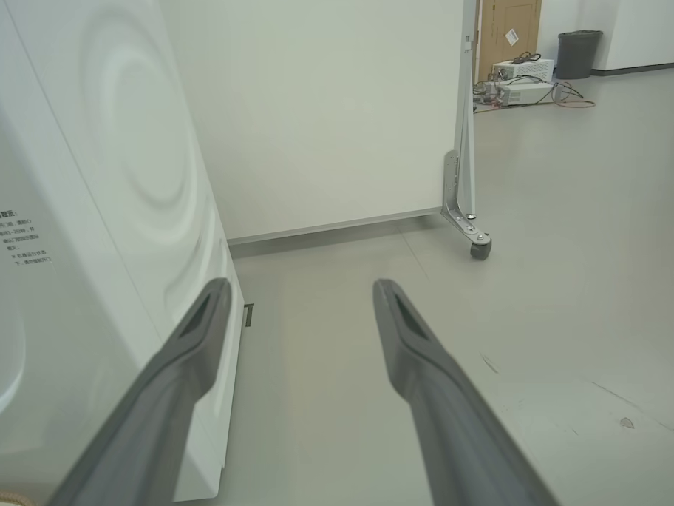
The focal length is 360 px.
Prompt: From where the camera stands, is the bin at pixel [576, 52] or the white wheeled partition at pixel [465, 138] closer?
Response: the white wheeled partition

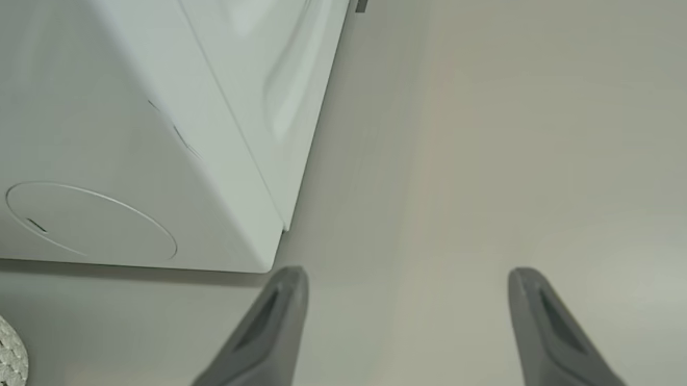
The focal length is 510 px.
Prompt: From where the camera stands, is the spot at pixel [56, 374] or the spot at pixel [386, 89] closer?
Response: the spot at pixel [56, 374]

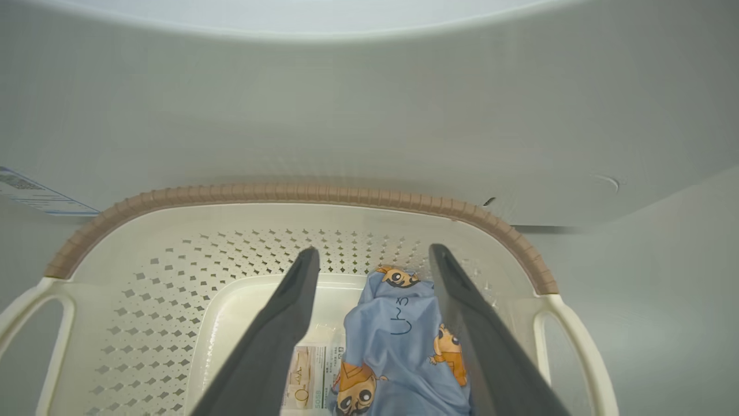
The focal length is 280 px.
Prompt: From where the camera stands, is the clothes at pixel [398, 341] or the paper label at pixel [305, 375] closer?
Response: the clothes

